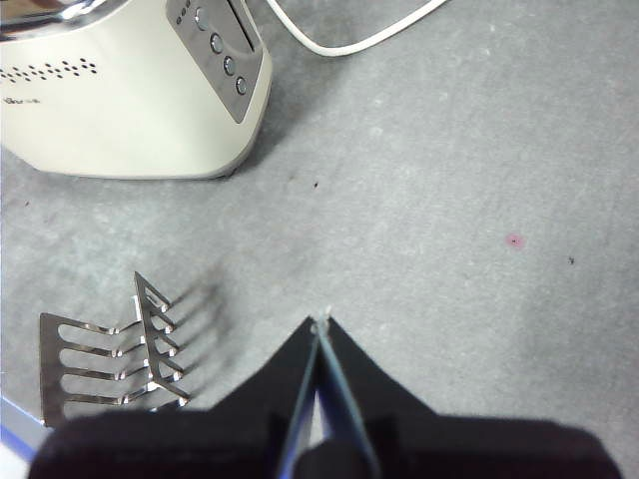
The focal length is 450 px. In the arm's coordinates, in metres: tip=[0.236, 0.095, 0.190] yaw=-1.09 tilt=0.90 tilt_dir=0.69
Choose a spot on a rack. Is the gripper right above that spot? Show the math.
Rack: pixel (109, 354)
Where the gripper would land: (396, 414)
Error right in the picture: about -0.227 m
Error up in the picture: about 0.050 m
Picture right, in the arm's axes = (cos(yaw), sin(yaw)) = (cos(-1.09), sin(-1.09)) = (0.462, -0.887)
Picture up, in the arm's axes = (-sin(yaw), cos(yaw)) = (0.887, 0.462)
Move = error right * picture right + error up * picture up = -0.227 * (0.462, -0.887) + 0.050 * (0.887, 0.462) = (-0.061, 0.224) m
New position = tip + move = (0.236, 0.095) + (-0.061, 0.224) = (0.175, 0.319) m
Length of the move = sqrt((-0.061)^2 + 0.224^2) = 0.232 m
Lined up (within 0.02 m)? 0.232 >= 0.02, so no
